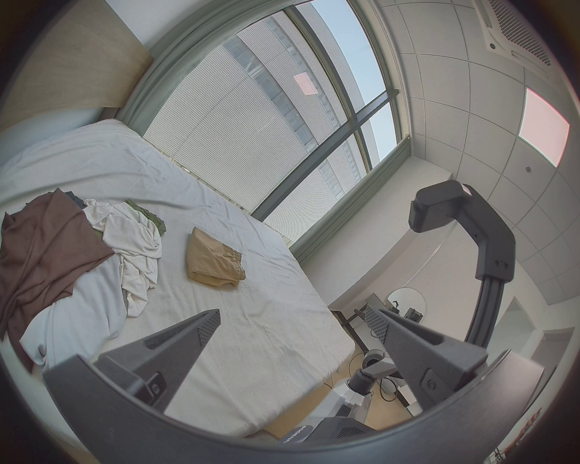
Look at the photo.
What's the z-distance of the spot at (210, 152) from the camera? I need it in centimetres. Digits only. 116.2
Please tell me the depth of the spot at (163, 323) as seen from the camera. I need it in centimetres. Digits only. 27.2
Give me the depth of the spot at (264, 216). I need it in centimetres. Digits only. 172.6
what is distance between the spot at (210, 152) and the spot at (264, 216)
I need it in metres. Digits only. 0.856
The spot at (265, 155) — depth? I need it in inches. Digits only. 56.9
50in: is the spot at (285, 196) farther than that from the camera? yes
